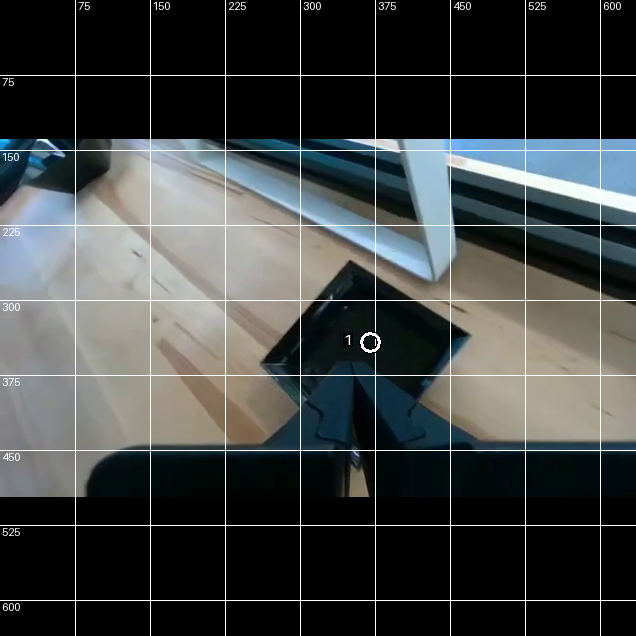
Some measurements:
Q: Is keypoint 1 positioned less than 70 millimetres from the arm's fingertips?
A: Yes
